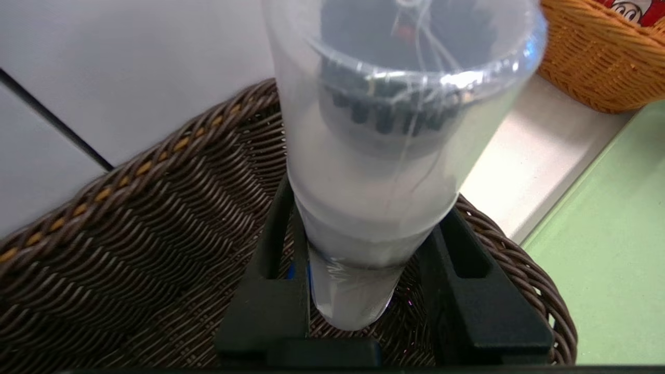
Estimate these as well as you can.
closest to lens, the point at (x=104, y=198) or the point at (x=641, y=185) = point at (x=104, y=198)
deeper object, the point at (x=571, y=97) vs the point at (x=122, y=133) = point at (x=571, y=97)
Distance (the point at (x=103, y=213), the point at (x=641, y=185)) (millimeters) = 386
more distant: the point at (x=573, y=56) or the point at (x=103, y=213) = point at (x=573, y=56)
camera-to-point at (x=177, y=159) distance (millimeters) = 163
Euclidean the point at (x=104, y=198)–the point at (x=177, y=159) (millimeters) = 36
